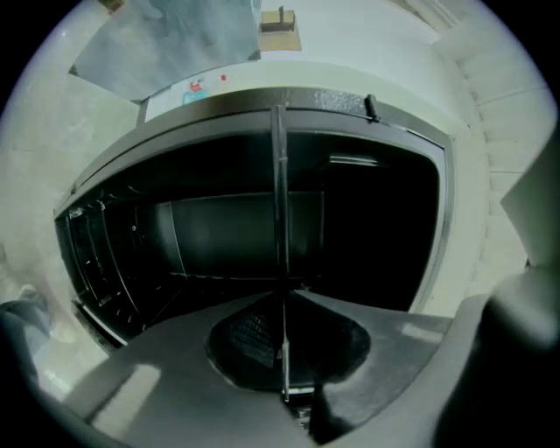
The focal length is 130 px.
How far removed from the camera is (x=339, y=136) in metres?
0.077

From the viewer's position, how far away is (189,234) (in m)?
0.350

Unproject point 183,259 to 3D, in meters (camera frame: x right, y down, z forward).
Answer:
(-0.318, 0.116, 0.366)

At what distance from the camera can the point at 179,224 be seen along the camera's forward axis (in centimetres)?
34.3

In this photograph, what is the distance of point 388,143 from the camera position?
7.5 cm

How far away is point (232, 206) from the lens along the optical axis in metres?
0.334

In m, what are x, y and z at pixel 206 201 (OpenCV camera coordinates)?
(-0.202, -0.061, 0.331)

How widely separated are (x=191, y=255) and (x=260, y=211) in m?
0.265

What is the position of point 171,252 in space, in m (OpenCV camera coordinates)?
(-0.362, 0.095, 0.362)

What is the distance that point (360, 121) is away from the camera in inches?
2.84

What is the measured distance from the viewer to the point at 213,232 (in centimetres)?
34.9

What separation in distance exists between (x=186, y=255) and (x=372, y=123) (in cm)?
50.1

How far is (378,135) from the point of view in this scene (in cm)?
7.4

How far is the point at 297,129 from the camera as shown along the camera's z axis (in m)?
0.075

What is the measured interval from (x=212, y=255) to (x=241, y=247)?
0.331 ft
